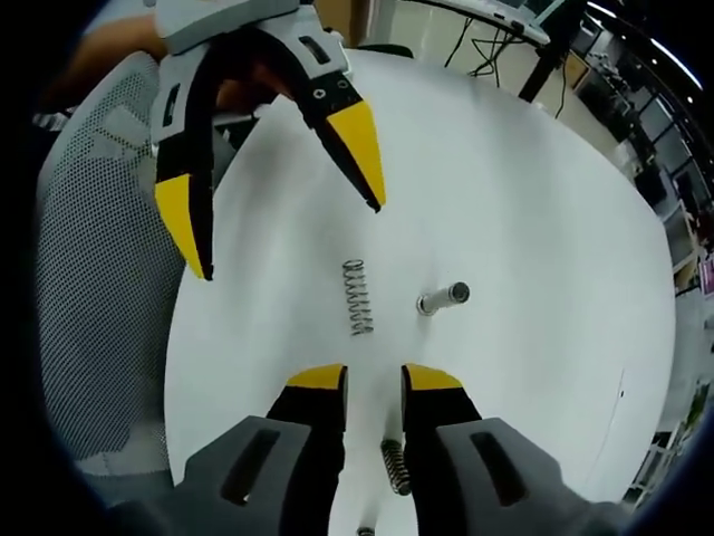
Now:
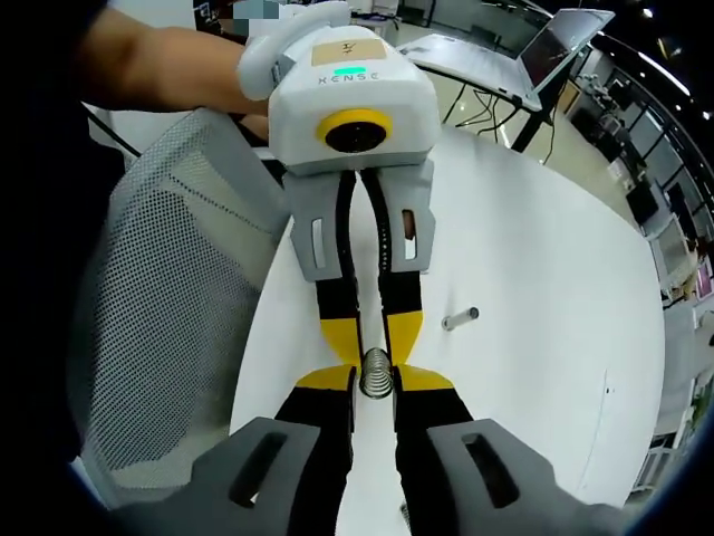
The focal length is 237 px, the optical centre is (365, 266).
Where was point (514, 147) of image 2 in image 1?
[522, 96]
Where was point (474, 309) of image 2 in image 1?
[462, 286]
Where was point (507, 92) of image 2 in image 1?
[504, 18]
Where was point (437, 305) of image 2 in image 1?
[411, 277]
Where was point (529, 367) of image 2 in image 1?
[539, 370]
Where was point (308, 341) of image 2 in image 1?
[230, 322]
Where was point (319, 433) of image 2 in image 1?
on the gripper
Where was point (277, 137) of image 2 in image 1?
moved
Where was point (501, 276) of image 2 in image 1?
[507, 240]
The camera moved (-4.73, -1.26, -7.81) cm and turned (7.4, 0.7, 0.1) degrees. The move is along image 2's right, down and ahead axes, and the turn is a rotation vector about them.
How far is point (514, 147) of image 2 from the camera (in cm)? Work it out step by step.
Same point in image 1: (522, 96)
Lens distortion: too large to triangulate
Depth ≈ 47.7 cm
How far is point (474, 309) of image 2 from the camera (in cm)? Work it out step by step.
Same point in image 1: (462, 286)
Lens distortion: too large to triangulate
Depth ≈ 19.3 cm
